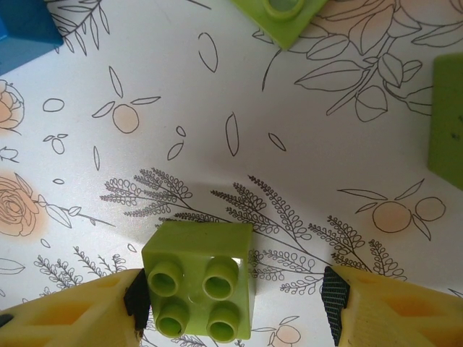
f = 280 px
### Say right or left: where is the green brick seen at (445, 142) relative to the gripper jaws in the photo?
right

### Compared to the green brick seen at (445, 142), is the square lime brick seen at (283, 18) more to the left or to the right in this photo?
left

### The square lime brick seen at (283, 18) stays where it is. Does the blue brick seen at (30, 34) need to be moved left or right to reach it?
right

